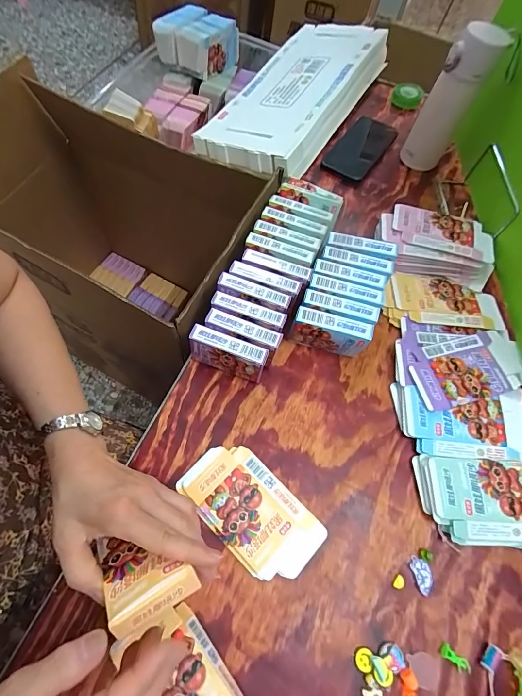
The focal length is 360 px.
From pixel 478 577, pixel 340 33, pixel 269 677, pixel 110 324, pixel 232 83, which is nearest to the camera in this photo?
pixel 269 677

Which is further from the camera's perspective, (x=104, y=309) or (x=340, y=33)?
(x=340, y=33)

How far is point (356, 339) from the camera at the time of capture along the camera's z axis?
1.458 feet

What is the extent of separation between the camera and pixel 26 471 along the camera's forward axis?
1.177 feet

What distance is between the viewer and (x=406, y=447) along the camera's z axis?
0.457 meters

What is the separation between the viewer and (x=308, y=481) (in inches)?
16.75

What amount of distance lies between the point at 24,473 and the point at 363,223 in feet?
1.964

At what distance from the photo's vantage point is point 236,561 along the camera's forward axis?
0.379 m

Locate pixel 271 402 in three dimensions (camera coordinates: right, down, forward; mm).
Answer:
(10, 69, 460)

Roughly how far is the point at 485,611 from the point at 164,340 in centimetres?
48.4

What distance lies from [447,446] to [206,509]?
11.60 inches

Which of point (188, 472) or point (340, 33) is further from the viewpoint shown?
point (340, 33)

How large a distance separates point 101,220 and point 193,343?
80.6 centimetres

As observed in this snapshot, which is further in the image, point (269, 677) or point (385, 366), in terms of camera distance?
point (385, 366)

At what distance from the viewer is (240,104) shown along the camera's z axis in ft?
2.257

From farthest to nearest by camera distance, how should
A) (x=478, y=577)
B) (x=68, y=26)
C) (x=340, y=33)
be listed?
1. (x=68, y=26)
2. (x=340, y=33)
3. (x=478, y=577)

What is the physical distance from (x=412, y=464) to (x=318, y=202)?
36.9 centimetres

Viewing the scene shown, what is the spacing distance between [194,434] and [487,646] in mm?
367

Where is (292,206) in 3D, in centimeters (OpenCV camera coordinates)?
(4.1, -20.1, 51.8)

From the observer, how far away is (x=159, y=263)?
3.625 feet

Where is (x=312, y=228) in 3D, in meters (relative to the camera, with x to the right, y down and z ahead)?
(0.068, -0.162, 0.502)

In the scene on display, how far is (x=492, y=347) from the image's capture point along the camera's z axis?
1.687 feet

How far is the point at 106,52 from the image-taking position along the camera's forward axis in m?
1.878
